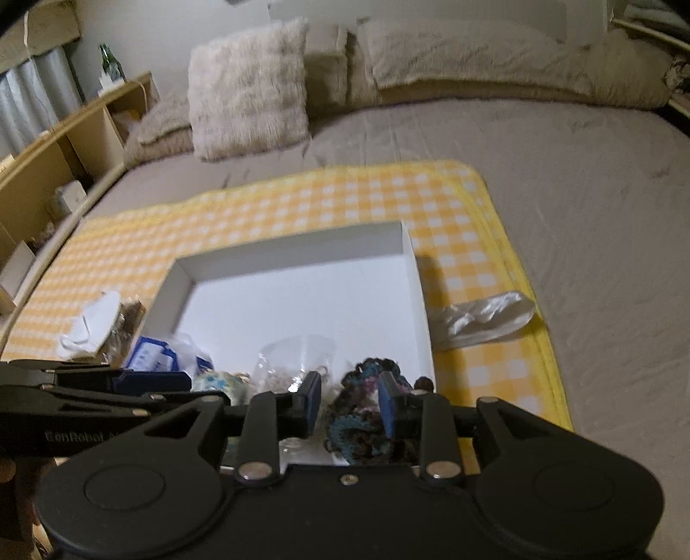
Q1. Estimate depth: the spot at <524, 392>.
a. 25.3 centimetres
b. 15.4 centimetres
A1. a

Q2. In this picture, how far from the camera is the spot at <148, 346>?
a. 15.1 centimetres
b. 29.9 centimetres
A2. b

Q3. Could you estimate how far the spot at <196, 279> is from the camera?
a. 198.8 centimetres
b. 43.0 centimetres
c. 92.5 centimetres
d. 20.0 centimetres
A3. b

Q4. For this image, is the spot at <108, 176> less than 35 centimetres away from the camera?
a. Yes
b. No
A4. b

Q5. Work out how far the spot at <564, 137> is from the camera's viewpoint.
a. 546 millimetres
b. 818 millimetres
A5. a

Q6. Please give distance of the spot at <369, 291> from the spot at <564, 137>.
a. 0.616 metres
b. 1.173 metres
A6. a

